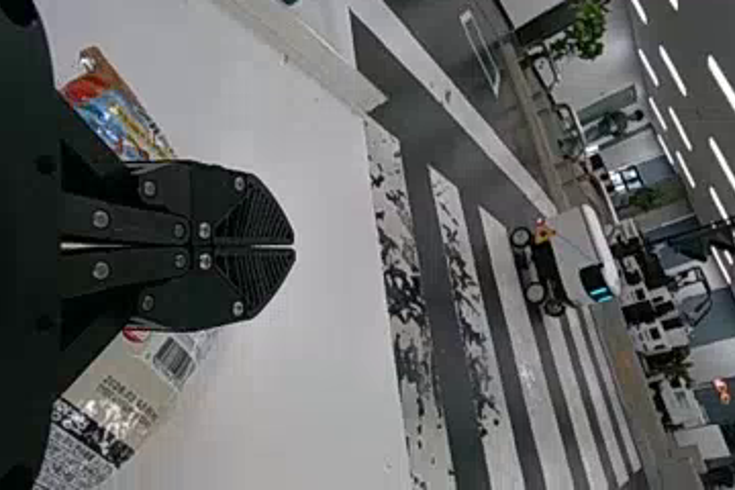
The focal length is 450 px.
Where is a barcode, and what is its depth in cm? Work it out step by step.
Position in the image: (174, 360)
Edge pixels: (162, 349), (188, 375)
Apparent size = √((188 - 162)² + (375 - 349)²) = 37 px
Actual size ≈ 2.0 cm
Distance from the camera = focal length · actual size / apparent size = 450 · 2.0 / 37 = 24.3 cm
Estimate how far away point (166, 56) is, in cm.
37.0
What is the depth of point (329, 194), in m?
0.498
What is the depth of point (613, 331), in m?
6.643
